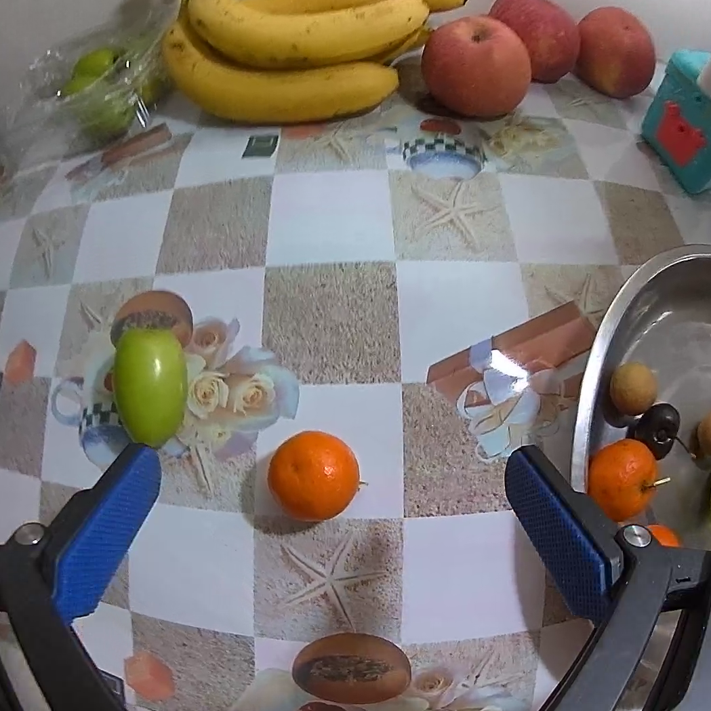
Q1. Can you confirm whether the small orange seen at (312, 468) is wider than 0.02 m?
a) Yes
b) No
A1. a

Q2. The plastic bag seen at (93, 89) is the goal: which vertical direction on screen gets the green fruit seen at (150, 361) there?
a) up
b) down
A2. a

Q3. From the camera's view, to reach the small orange seen at (312, 468), which way must the green fruit seen at (150, 361) travel horizontally?
a) right
b) left
A3. a

Q4. The location of the small orange seen at (312, 468): how do I move the steel bowl seen at (678, 318) there, using the camera's left/right, up/down and forward/back?
a) 0.204 m to the left, then 0.057 m down, then 0.026 m back
b) 0.204 m to the right, then 0.057 m down, then 0.026 m back
c) 0.204 m to the right, then 0.057 m up, then 0.026 m back
d) 0.204 m to the left, then 0.057 m up, then 0.026 m back
A4. a

